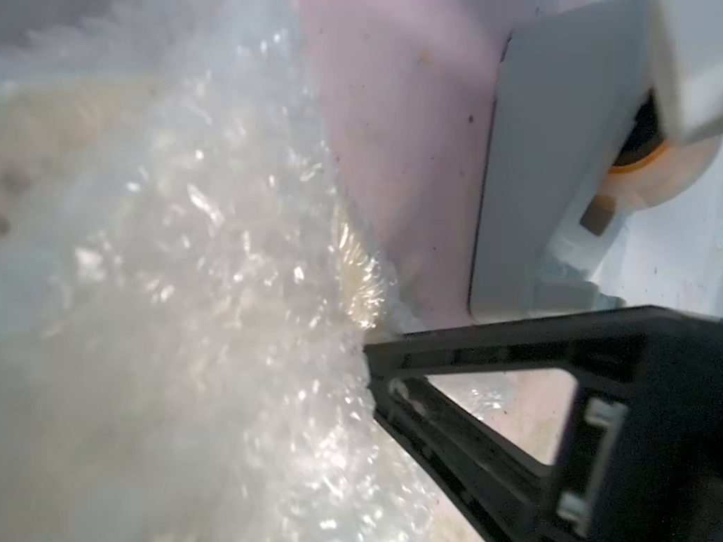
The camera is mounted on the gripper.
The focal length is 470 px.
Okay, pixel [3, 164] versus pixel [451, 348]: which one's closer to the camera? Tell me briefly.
Pixel [3, 164] is nearer.
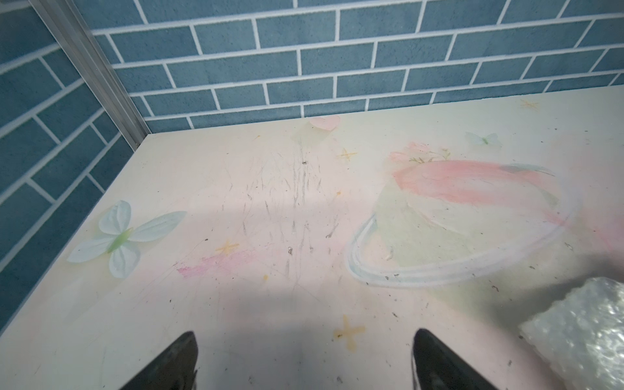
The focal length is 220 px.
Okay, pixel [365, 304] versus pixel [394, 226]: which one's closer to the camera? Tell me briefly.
Pixel [365, 304] is nearer.
